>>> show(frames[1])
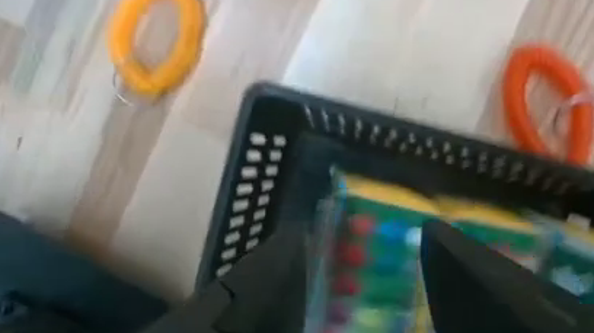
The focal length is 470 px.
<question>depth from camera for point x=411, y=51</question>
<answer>21.4 cm</answer>
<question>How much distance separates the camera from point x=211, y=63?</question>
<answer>22.8 cm</answer>
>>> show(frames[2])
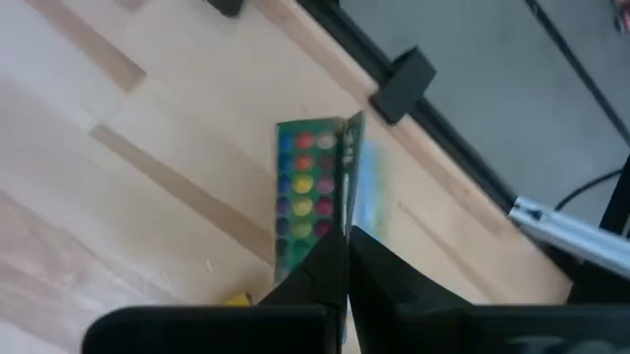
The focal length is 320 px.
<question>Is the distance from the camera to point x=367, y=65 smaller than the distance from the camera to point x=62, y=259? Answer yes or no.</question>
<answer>no</answer>
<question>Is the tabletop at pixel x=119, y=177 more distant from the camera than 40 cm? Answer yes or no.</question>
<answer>no</answer>
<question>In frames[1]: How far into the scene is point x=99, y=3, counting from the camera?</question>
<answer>23.4 cm</answer>
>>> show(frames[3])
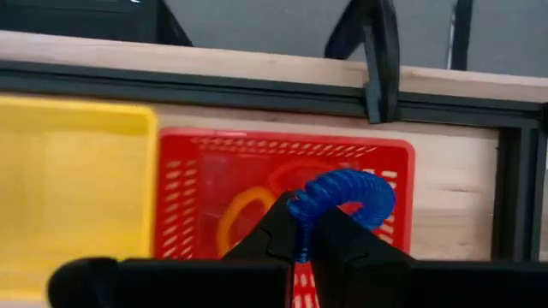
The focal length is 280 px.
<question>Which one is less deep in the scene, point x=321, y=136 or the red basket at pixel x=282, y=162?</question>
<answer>point x=321, y=136</answer>
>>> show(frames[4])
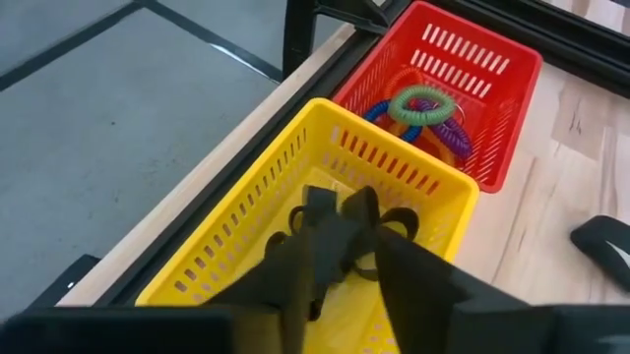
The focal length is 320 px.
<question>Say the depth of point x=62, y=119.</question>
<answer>111.2 cm</answer>
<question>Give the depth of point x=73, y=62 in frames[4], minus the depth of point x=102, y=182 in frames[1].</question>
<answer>100.7 cm</answer>
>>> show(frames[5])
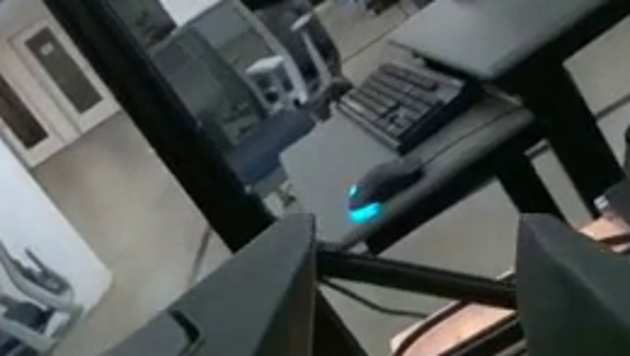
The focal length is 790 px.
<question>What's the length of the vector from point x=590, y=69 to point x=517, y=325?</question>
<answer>284.7 cm</answer>
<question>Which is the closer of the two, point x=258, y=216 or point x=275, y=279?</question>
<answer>point x=275, y=279</answer>
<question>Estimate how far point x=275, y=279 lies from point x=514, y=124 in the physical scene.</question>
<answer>105.7 cm</answer>
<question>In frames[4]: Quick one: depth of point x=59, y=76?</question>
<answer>120.6 cm</answer>
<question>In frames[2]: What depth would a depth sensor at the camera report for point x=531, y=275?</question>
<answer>27.7 cm</answer>
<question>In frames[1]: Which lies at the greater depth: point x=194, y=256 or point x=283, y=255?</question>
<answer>point x=194, y=256</answer>
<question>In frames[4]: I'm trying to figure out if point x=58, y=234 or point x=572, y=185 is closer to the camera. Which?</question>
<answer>point x=572, y=185</answer>
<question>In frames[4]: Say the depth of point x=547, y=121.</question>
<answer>30.0 cm</answer>
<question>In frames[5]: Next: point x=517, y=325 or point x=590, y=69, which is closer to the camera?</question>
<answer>point x=517, y=325</answer>
